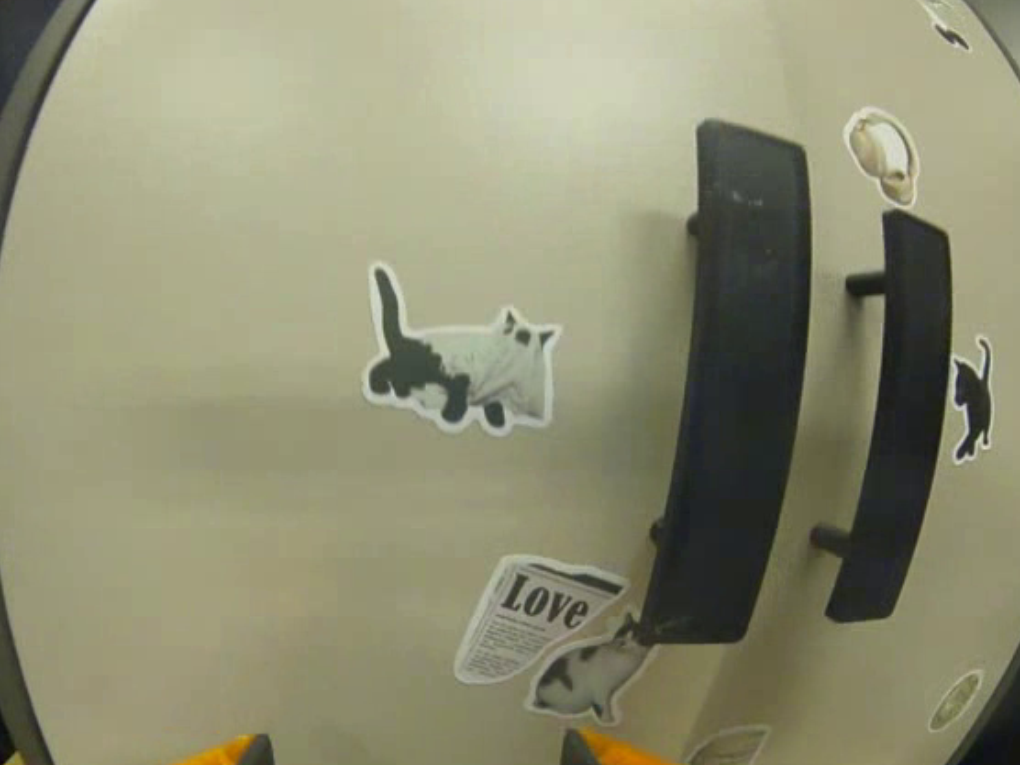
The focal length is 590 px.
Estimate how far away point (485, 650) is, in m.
0.176
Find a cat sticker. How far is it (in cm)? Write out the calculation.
Pixel: (463, 375)
Endpoints: (377, 335), (553, 393)
Size in the image = √((553 - 377)² + (393 - 335)²) = 185 px
Real size ≈ 5.2 cm
Distance from the camera = focal length × real size / size in the image = 590 × 5.2 / 185 = 16.6 cm
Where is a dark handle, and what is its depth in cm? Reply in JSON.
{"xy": [747, 347], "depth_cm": 11.7}
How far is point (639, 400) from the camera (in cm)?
16.3
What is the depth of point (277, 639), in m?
0.172
